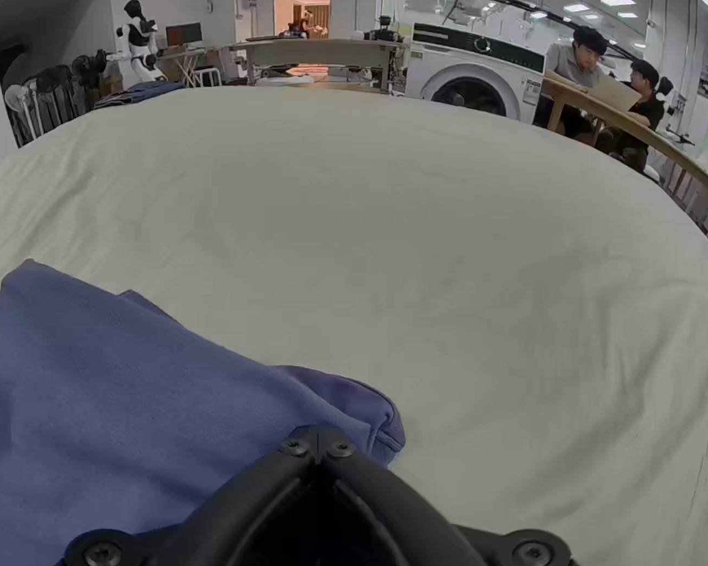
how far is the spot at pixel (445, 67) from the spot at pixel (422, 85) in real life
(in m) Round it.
They're about 0.13 m apart.
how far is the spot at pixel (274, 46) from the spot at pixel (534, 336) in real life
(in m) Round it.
They're about 1.58 m apart.
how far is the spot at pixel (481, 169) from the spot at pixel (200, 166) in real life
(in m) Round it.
They're about 0.34 m apart.
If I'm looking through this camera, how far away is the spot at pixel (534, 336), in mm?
165 mm or so.
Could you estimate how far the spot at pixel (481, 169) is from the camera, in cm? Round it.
About 36 cm from the camera.
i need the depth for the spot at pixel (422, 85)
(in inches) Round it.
The spot at pixel (422, 85) sits about 45 in away.
